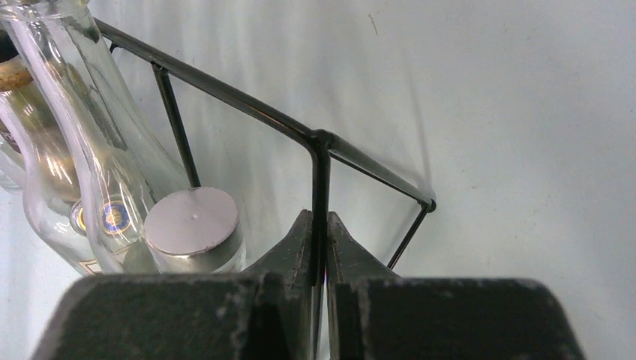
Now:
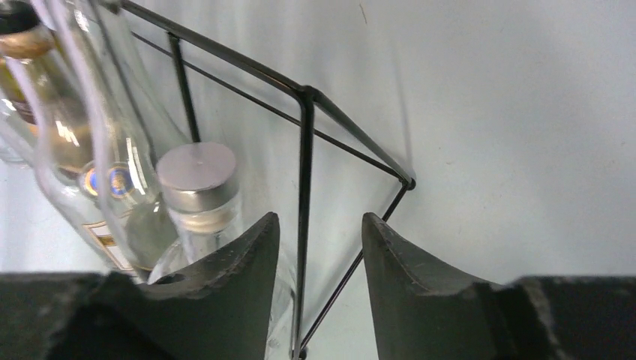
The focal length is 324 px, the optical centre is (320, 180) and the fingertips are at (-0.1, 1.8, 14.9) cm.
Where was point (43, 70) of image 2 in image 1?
[26, 100]
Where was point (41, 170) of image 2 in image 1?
[30, 205]
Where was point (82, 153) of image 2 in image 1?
[74, 187]
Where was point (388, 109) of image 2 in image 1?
[404, 127]
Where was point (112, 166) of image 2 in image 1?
[105, 202]
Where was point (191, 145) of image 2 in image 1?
[187, 192]
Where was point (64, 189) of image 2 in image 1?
[56, 224]
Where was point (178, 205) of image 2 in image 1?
[170, 269]
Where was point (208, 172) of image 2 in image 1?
[206, 226]
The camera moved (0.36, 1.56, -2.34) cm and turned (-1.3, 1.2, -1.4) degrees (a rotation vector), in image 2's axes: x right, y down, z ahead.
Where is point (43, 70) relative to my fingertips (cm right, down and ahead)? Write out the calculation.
In image 1: (26, 100)
Lens distortion: small
Corrected for the turn = (26, 100) rotated by (1.3, -1.2, 1.4) degrees = (14, 83)
Shift in x = 14 - 43 = -29 px
Pixels from centre = 14 - 320 = -306 px
Depth = (focal length * move right - pixels from centre * move ahead) / shift = (324 * 0.36 - (-306) * (-2.34)) / (-29) = (116.64 - 716.04) / (-29) = -599.4 / (-29) = 20.7 cm
Right of the camera: about -18.0 cm
Down from the camera: about -7.2 cm
From the fingertips = (right, down, depth) - fingertips = (-18.0, -7.2, 20.7) - (-0.1, 1.8, 14.9) = (-17.9, -9.0, 5.8) cm
Would closing now pinch that exact spot? no
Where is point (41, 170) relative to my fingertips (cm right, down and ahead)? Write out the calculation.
In image 1: (30, 205)
Lens distortion: small
Corrected for the turn = (30, 205) rotated by (1.3, -1.2, 1.4) degrees = (17, 191)
Shift in x = 17 - 41 = -24 px
Pixels from centre = 17 - 320 = -303 px
Depth = (focal length * move right - pixels from centre * move ahead) / shift = (324 * 0.36 - (-303) * (-2.34)) / (-24) = (116.64 - 709.02) / (-24) = -592.38 / (-24) = 24.7 cm
Right of the camera: about -21.6 cm
Down from the camera: about -0.8 cm
From the fingertips = (right, down, depth) - fingertips = (-21.6, -0.8, 24.7) - (-0.1, 1.8, 14.9) = (-21.5, -2.6, 9.8) cm
Would closing now pinch that exact spot? no
